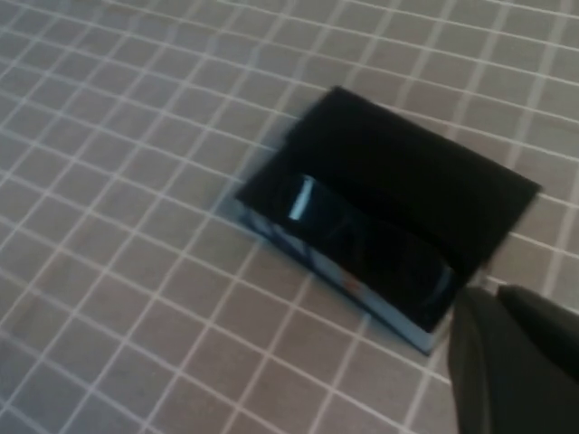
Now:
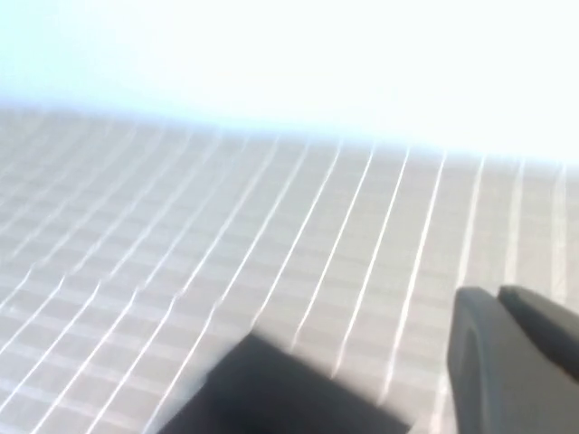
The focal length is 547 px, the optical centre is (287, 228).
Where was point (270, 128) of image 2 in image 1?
out of view
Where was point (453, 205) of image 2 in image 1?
out of view
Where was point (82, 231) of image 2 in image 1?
out of view
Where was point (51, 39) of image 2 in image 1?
out of view
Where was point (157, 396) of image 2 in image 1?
[243, 148]
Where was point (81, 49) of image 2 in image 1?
out of view
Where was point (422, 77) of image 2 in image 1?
out of view
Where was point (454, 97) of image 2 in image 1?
out of view
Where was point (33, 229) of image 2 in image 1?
out of view
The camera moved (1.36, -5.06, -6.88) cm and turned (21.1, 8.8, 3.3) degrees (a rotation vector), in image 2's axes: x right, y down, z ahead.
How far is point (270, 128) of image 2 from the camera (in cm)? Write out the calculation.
In image 1: out of view, so can't triangulate
Depth by eye ≈ 83.0 cm
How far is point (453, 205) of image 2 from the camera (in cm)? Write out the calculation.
In image 1: out of view, so can't triangulate
Depth by eye ≈ 68.6 cm
